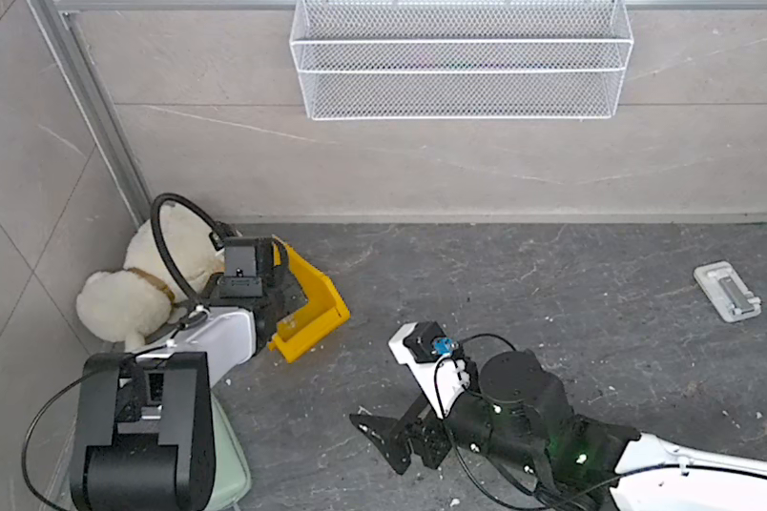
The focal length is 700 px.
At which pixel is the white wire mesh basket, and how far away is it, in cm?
(364, 63), 90.5 cm
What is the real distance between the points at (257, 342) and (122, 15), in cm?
54.9
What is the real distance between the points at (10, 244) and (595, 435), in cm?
76.3
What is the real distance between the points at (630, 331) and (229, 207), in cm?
73.0
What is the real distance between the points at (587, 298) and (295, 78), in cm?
56.0
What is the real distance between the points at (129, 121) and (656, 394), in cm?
92.4
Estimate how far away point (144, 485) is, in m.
0.53
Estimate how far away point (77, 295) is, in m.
1.03
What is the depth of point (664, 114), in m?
1.11
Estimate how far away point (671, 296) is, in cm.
113.4
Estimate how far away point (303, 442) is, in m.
0.96
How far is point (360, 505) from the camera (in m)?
0.91
